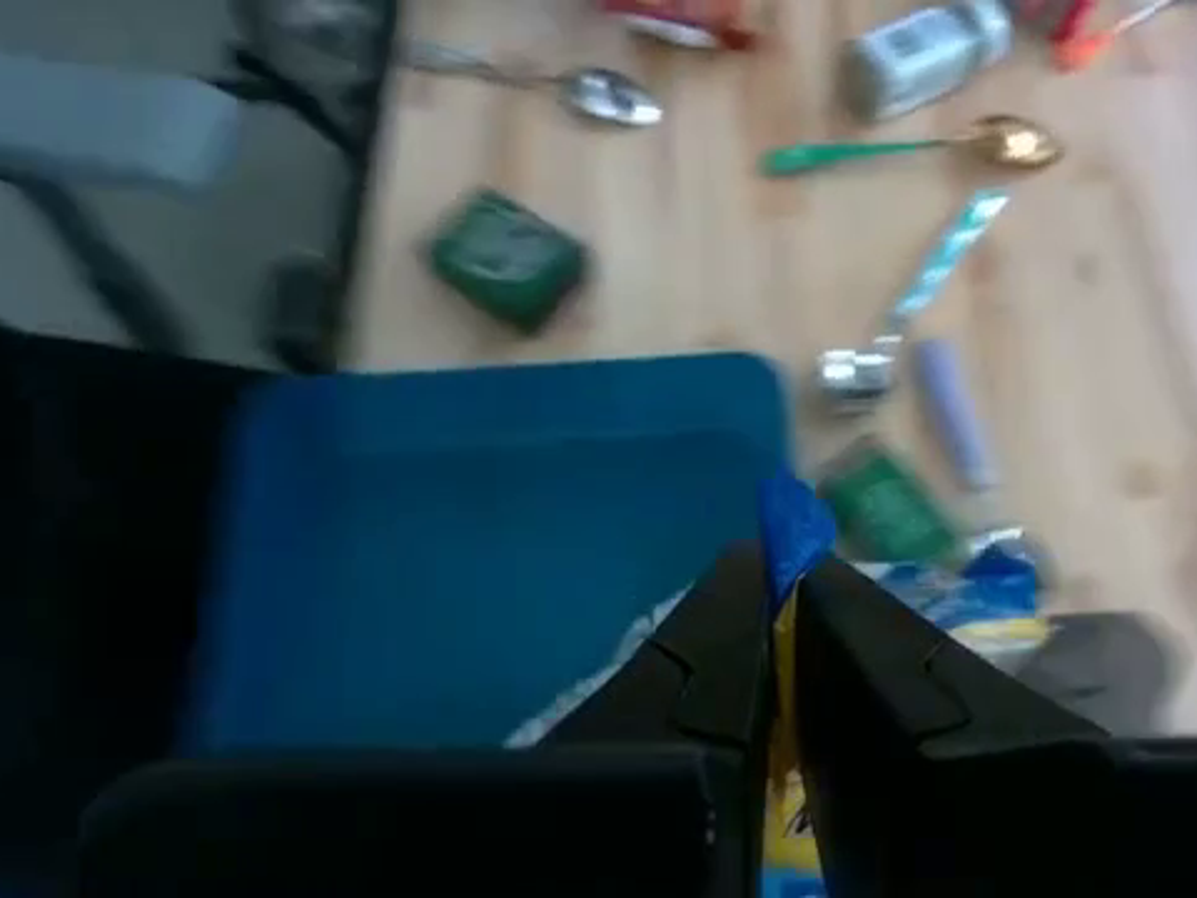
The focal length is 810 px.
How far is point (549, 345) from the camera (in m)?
0.477
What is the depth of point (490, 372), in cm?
39.9
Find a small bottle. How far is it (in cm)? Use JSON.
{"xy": [911, 61], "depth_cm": 51.4}
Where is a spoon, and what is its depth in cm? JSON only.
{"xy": [602, 96], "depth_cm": 53.7}
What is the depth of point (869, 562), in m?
0.400
